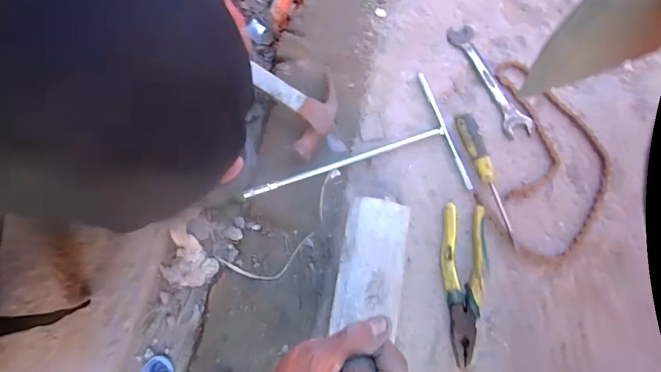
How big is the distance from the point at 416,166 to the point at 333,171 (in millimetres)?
114

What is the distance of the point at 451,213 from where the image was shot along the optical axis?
0.503m

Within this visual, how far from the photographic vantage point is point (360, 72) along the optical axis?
1.913 ft

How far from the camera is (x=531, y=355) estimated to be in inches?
18.82

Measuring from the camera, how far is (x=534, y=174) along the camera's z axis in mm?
530

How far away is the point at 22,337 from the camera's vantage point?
49.3 centimetres

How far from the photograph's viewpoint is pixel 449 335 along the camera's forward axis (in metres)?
0.484

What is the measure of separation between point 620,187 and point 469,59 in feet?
0.873

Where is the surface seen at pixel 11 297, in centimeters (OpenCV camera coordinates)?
(-41.4, 14.5, 50.8)

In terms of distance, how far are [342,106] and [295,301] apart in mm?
280

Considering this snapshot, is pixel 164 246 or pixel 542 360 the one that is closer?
pixel 542 360

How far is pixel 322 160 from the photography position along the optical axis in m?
0.538

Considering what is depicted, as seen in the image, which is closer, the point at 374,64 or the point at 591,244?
the point at 591,244

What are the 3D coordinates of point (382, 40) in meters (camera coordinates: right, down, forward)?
(0.079, -0.220, 0.595)

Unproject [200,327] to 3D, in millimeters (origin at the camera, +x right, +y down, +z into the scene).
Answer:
(-173, 188, 520)

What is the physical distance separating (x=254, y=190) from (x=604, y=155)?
480 millimetres

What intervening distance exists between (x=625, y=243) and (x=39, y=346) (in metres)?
0.757

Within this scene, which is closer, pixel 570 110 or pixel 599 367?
pixel 599 367

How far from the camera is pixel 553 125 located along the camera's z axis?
0.546m

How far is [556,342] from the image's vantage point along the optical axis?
48.0 centimetres

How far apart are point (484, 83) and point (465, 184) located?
0.505 ft
